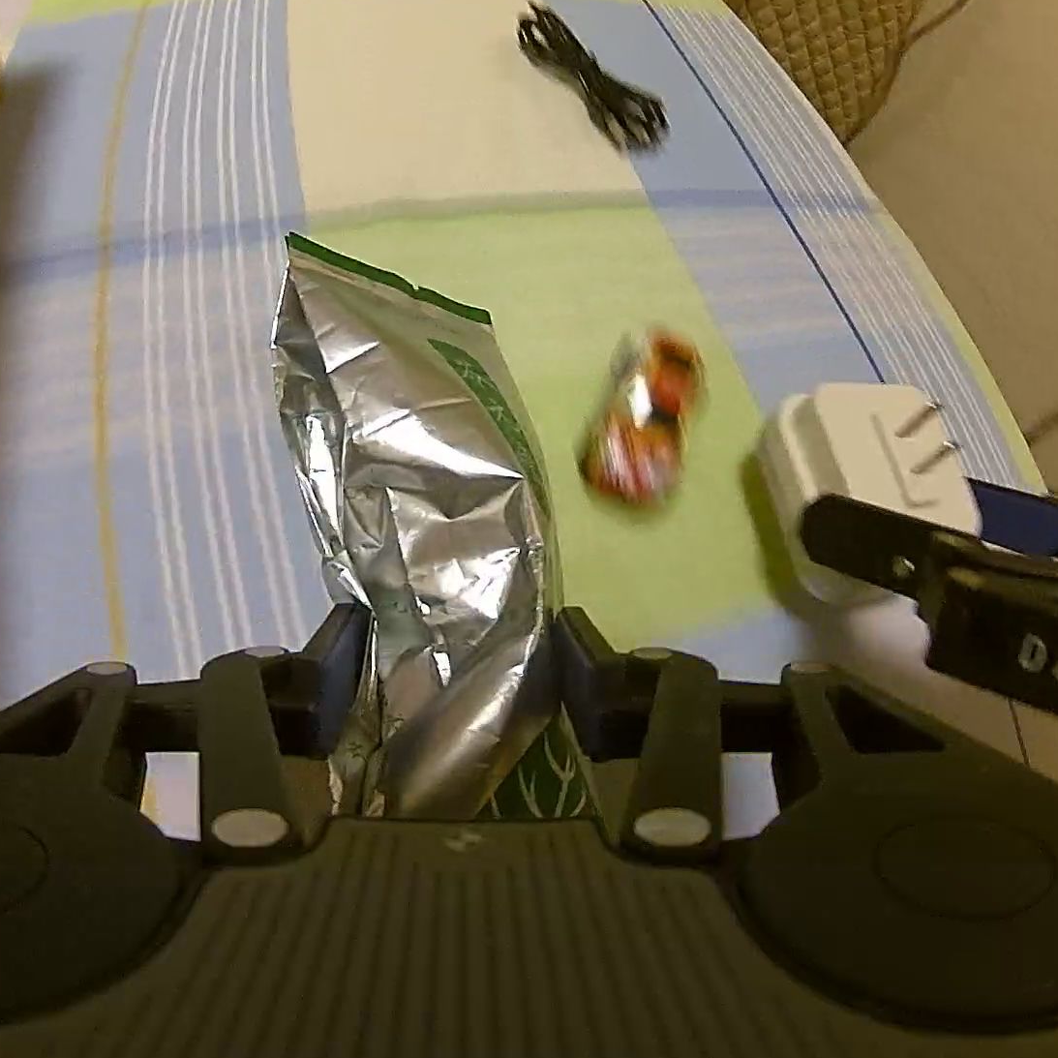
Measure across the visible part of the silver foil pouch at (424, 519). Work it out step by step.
Actual span ~ 4.9 cm
Edges: (316, 535), (549, 502)
Span in pixels = sqrt((549 - 316)**2 + (535 - 502)**2) = 235 px
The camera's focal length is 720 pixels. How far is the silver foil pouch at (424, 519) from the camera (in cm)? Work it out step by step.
Depth = focal length * actual span / span in pixels = 720 * 4.9 / 235 = 15.0 cm
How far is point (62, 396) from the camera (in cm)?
20.4
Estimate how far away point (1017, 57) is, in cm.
54.9
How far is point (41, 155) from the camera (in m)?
0.244
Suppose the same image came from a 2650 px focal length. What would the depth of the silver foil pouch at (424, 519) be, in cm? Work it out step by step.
Depth = focal length * actual span / span in pixels = 2650 * 4.9 / 235 = 55.3 cm
